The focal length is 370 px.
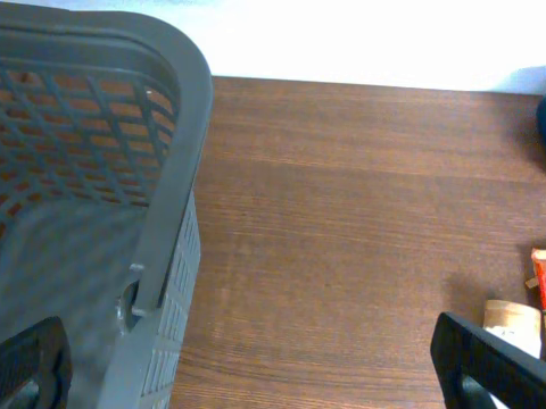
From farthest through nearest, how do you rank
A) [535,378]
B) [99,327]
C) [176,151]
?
1. [99,327]
2. [176,151]
3. [535,378]

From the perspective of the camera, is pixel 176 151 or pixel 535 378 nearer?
pixel 535 378

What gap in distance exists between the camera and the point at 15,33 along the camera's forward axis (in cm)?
22.3

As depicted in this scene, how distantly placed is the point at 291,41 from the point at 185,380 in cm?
44.3

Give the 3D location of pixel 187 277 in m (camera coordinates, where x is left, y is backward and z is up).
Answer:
(0.082, -0.346, -0.069)

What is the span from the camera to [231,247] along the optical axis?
18.03 inches

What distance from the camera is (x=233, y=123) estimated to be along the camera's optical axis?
0.534 meters

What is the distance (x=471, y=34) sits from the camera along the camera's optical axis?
0.473 meters

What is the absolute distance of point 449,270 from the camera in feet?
1.473

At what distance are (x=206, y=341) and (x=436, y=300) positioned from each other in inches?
10.54

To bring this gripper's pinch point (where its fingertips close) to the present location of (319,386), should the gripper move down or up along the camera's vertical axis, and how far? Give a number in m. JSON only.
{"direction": "down", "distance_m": 0.161}

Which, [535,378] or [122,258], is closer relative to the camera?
[535,378]

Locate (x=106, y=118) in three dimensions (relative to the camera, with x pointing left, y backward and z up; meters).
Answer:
(0.133, -0.287, 0.069)

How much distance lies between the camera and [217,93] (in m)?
0.554

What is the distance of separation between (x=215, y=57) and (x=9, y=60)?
1.095 ft

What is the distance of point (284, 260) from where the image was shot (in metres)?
0.451

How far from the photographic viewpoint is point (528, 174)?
50.3 centimetres

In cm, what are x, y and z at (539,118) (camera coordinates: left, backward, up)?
(-36.7, -52.5, 11.8)

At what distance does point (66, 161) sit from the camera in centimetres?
35.5

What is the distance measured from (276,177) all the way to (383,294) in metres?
0.197

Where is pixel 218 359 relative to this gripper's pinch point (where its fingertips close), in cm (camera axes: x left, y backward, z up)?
(5.4, -30.9, -13.8)

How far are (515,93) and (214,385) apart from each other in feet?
1.886

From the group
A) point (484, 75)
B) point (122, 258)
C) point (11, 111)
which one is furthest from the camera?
point (484, 75)

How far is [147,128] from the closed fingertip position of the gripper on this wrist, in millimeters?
236

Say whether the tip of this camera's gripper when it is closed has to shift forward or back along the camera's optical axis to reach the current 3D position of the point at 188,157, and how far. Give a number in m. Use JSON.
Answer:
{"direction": "forward", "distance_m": 0.088}

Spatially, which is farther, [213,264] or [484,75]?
[484,75]

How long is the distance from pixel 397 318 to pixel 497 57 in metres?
0.368
